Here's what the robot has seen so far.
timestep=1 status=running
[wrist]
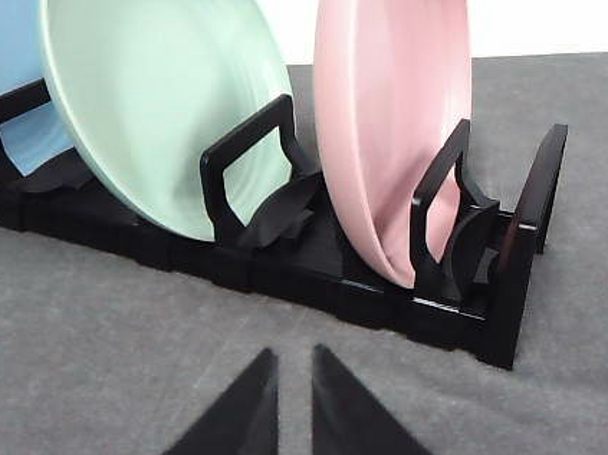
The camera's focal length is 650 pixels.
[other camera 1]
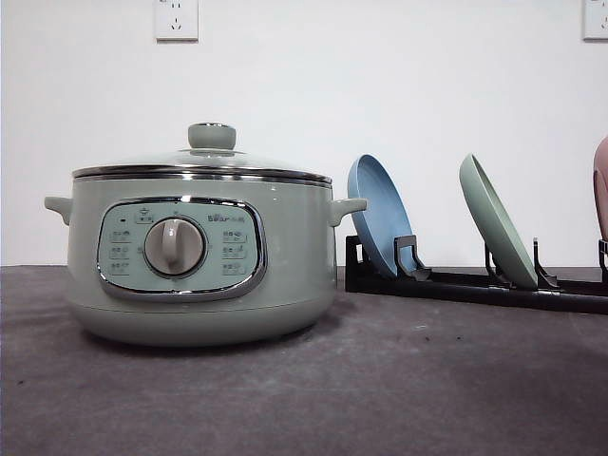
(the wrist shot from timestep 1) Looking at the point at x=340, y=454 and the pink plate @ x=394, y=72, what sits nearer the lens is the point at x=340, y=454.
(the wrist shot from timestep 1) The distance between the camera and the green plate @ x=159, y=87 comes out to 390 mm.
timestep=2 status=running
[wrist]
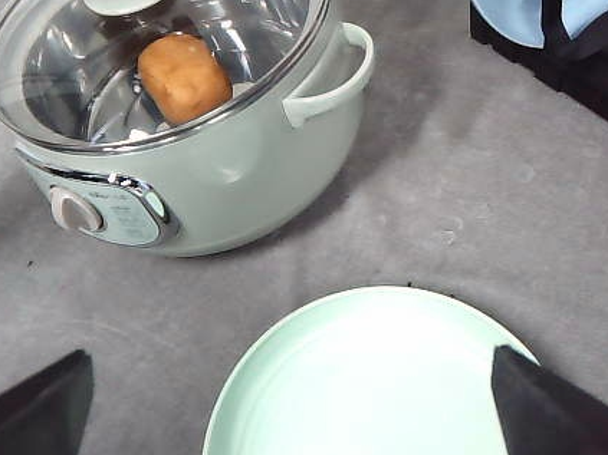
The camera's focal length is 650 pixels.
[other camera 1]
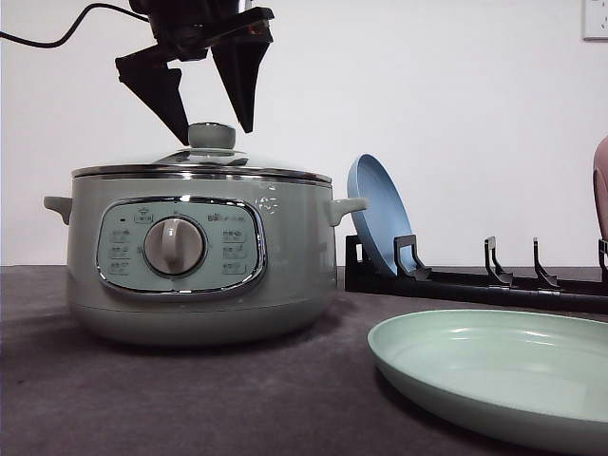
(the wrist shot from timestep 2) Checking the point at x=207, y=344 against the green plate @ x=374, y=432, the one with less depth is the green plate @ x=374, y=432.
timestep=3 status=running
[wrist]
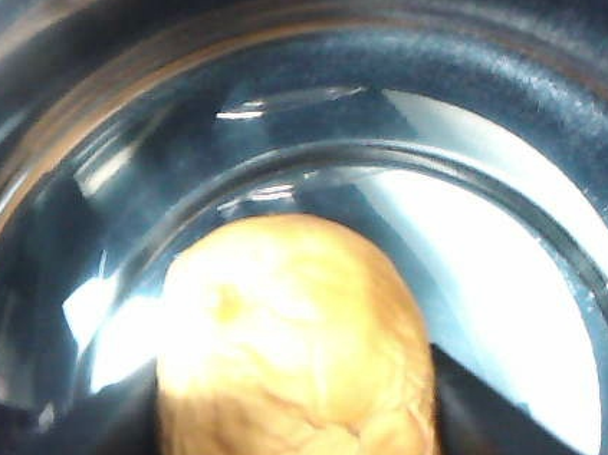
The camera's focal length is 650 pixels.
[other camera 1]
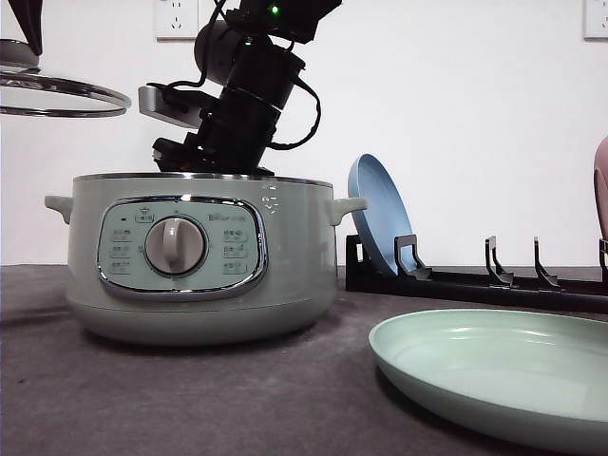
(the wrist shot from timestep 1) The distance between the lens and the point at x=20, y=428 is 280 mm.
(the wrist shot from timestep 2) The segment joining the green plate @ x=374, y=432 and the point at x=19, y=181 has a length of 385 mm.
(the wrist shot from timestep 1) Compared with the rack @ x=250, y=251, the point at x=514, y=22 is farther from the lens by 342 mm.
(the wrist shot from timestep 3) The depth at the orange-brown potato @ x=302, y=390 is 93 mm.
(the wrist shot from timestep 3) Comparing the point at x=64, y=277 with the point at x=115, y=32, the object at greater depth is the point at x=64, y=277.
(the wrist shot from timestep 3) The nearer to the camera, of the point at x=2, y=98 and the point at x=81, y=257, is the point at x=2, y=98.
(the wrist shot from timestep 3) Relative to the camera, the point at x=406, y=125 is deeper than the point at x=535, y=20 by 27 mm.
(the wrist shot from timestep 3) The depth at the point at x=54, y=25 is 116 mm.
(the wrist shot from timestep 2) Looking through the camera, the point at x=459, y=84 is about 519 mm away.
